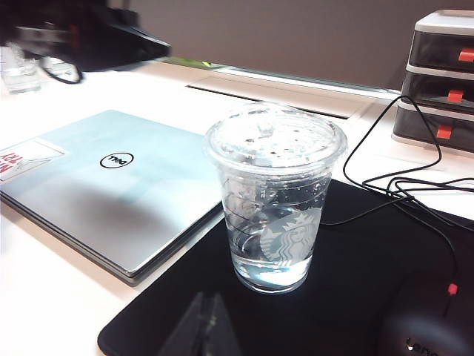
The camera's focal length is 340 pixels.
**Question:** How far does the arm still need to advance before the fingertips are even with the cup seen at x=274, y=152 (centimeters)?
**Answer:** 12.3 centimeters

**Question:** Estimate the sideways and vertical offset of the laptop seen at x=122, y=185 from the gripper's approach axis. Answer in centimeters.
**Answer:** Left 12.7 centimeters, down 12.1 centimeters

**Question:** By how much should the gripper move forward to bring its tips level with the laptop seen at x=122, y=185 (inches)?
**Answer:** 9.7 inches

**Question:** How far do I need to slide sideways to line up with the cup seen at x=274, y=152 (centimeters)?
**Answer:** Right 2.7 centimeters

